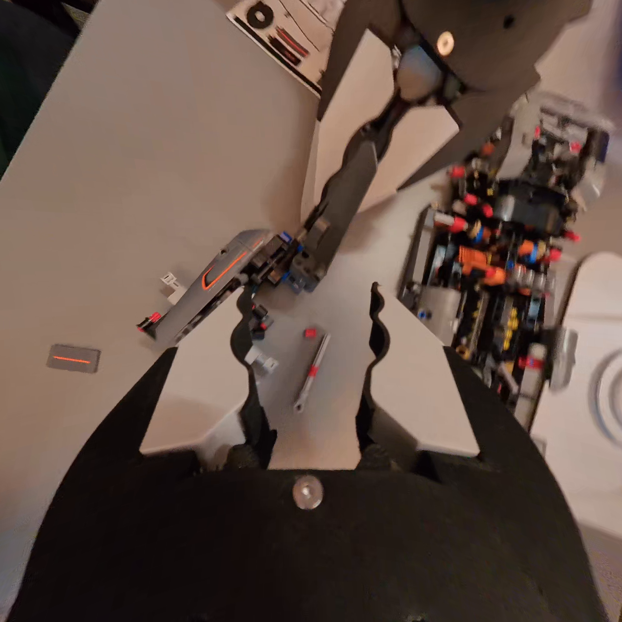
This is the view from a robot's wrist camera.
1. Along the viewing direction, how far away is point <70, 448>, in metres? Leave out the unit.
0.187
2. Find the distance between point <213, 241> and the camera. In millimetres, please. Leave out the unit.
207
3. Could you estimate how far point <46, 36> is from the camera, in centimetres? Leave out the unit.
27.5
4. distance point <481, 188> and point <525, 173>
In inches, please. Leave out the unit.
1.3
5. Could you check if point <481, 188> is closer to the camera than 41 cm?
yes
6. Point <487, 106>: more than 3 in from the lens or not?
yes
